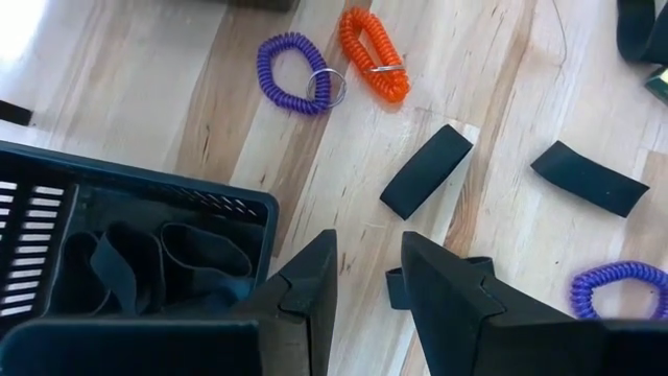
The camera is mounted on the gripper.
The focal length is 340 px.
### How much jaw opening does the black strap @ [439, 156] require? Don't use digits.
two centimetres

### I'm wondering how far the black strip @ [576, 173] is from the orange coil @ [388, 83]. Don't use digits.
eleven centimetres

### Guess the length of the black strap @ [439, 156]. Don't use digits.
six centimetres

